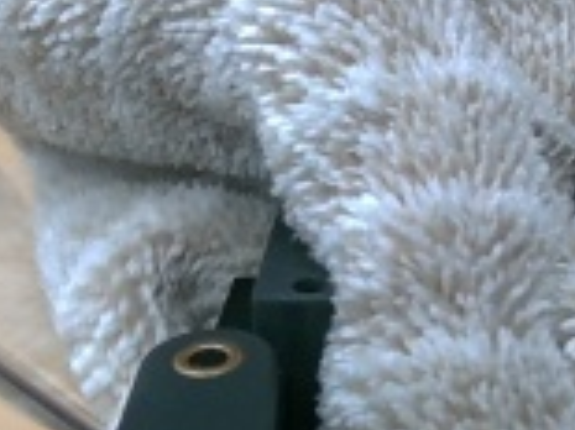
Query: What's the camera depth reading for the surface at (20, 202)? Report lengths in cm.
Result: It's about 23.7 cm away.
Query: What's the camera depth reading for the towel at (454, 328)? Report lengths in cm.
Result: It's about 7.3 cm away.
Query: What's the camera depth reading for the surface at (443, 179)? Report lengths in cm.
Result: It's about 8.0 cm away.
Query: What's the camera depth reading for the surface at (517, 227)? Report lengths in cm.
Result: It's about 7.8 cm away.
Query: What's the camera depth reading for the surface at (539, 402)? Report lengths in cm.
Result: It's about 6.8 cm away.
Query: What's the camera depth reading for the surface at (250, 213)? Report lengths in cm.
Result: It's about 10.5 cm away.
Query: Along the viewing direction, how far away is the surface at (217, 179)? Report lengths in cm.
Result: Close to 10.5 cm.
